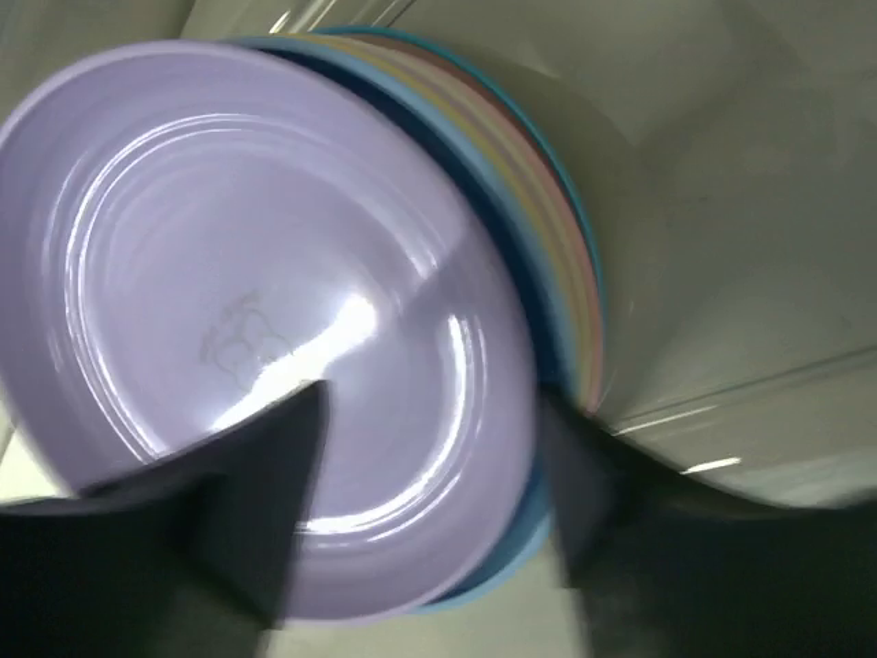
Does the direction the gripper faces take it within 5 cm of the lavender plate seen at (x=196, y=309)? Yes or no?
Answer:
No
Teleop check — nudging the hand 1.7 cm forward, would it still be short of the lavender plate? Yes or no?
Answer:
Yes
